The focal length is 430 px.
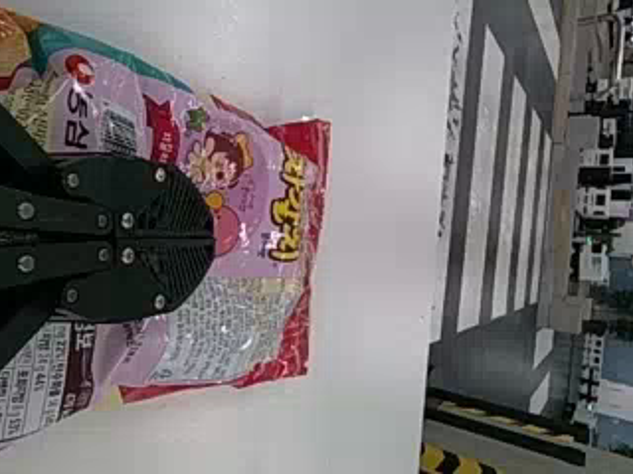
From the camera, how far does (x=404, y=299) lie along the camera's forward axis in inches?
19.69

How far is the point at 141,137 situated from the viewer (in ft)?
0.60

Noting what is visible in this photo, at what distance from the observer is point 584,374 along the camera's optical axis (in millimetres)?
12763

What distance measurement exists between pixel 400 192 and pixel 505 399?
4.91m

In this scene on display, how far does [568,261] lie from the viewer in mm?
6673

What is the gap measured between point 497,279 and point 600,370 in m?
12.01

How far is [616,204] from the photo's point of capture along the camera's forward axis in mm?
8145

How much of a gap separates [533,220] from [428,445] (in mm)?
3718

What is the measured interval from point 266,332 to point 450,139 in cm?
259.5

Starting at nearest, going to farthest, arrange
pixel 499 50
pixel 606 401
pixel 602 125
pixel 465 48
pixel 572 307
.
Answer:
pixel 465 48 → pixel 499 50 → pixel 572 307 → pixel 602 125 → pixel 606 401

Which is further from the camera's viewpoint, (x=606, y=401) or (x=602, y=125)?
(x=606, y=401)

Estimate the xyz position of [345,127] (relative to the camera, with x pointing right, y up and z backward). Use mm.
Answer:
(26, 98, -381)

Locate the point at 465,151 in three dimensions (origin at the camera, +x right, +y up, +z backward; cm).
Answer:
(102.0, 58.7, -285.7)

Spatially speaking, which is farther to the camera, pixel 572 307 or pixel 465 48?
pixel 572 307

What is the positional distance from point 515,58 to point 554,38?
7.514 feet

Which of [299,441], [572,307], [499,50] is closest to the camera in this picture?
[299,441]

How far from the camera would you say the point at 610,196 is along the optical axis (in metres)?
7.97

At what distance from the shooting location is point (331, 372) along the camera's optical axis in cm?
39.1

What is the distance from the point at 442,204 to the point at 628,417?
14.04m

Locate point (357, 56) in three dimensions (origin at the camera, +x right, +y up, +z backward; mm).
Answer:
(37, 165, -387)

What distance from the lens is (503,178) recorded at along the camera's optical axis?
12.239ft

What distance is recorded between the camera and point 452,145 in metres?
2.64

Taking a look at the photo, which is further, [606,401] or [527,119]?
[606,401]
